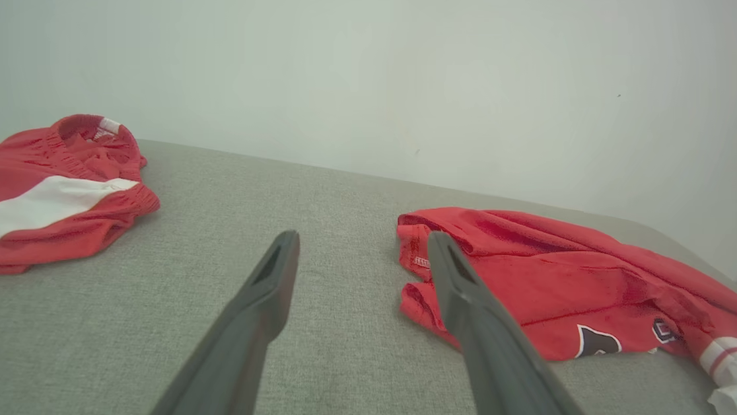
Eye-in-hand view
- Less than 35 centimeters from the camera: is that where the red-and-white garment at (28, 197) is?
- Yes
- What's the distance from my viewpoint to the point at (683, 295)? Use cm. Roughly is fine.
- Around 27 centimeters
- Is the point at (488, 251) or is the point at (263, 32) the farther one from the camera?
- The point at (263, 32)
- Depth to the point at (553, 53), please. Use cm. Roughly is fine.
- Around 63 centimeters
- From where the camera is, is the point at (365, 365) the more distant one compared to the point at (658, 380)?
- No
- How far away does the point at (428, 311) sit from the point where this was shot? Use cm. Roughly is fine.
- Around 23 centimeters
